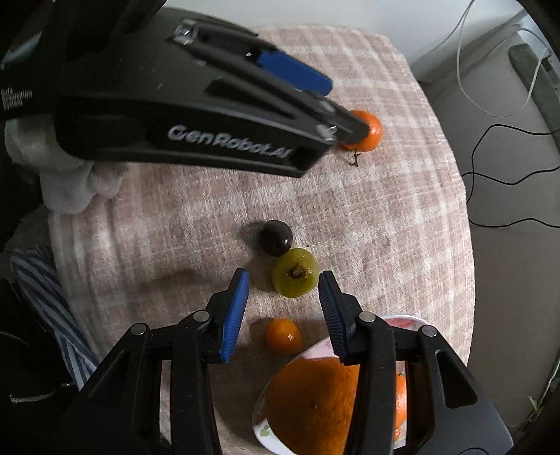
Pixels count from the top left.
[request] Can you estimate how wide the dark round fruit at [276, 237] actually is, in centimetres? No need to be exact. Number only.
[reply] 2
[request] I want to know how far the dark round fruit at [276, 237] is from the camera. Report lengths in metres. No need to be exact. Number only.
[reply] 0.14
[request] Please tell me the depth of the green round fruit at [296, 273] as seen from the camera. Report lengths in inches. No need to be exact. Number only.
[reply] 5
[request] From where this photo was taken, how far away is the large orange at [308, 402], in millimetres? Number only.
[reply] 74
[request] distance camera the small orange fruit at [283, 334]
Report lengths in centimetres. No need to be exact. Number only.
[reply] 13
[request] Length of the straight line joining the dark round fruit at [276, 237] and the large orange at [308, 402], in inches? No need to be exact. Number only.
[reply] 4
